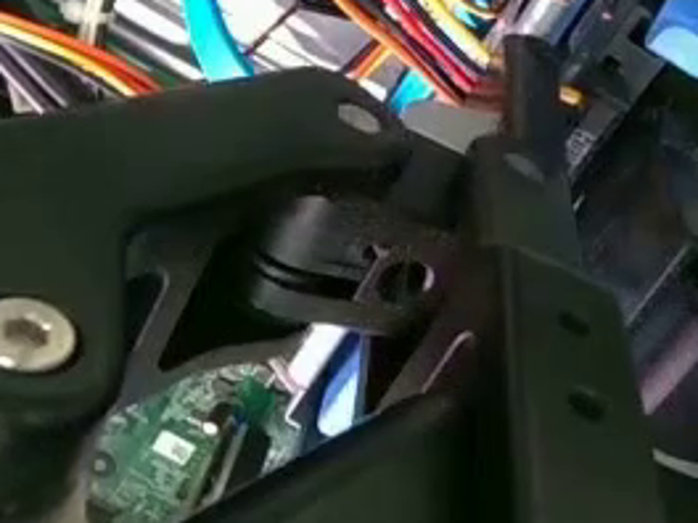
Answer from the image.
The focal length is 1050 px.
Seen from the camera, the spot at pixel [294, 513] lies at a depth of 7.2 centimeters.
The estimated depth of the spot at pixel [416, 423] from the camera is 8.3 centimeters.
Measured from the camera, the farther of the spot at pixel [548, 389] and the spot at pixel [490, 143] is the spot at pixel [490, 143].
